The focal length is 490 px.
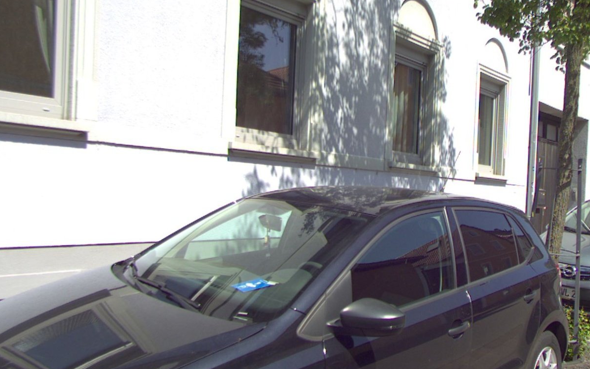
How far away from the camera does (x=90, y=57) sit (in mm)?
4105

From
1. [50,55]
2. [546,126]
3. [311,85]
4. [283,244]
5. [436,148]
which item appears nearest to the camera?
[283,244]

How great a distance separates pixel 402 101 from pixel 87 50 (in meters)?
4.77

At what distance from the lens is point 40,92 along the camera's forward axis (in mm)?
4047

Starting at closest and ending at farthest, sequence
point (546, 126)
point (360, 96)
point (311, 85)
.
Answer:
point (311, 85) < point (360, 96) < point (546, 126)

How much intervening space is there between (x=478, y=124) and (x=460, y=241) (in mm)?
6496

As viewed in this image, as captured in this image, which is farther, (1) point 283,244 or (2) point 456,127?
(2) point 456,127

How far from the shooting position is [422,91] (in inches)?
294

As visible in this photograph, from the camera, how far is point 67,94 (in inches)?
163

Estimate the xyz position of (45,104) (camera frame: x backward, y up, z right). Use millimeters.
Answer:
(-4110, 616, -1994)

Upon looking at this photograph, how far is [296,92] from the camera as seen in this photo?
19.1ft

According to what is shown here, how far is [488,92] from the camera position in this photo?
350 inches

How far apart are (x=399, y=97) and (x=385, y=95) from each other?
101cm

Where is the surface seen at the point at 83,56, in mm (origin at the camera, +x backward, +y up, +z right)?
(-4080, 987, -1685)

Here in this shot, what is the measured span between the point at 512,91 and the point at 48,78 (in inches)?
310

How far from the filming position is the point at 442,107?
7.43 m

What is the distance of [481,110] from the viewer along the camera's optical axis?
9.10 metres

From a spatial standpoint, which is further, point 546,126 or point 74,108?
point 546,126

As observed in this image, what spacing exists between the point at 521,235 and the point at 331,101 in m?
3.29

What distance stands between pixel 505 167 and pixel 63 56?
7.63 meters

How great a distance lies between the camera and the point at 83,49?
4094 millimetres

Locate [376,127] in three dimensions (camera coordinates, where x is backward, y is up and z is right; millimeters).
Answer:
(-6418, 722, 1089)

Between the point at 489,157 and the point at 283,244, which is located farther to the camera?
the point at 489,157
